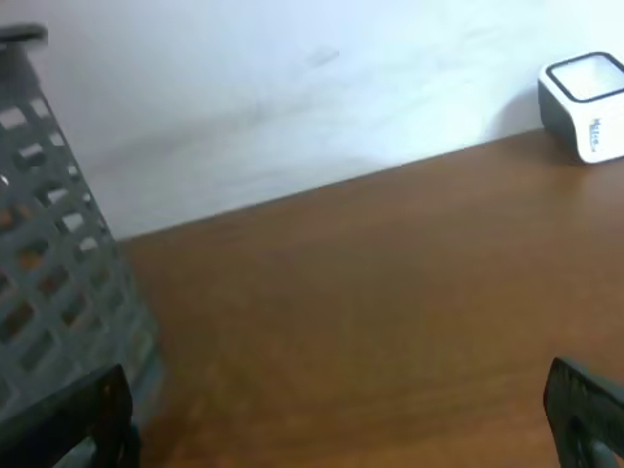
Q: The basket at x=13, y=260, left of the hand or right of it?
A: Left.
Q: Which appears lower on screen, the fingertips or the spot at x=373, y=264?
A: The fingertips.
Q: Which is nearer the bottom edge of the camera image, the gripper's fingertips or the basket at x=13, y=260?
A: The gripper's fingertips.
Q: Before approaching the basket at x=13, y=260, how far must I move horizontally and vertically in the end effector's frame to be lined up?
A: Left by 18.6 centimeters, then down by 4.6 centimeters.
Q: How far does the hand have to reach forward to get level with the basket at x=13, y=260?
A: 13.7 centimeters.
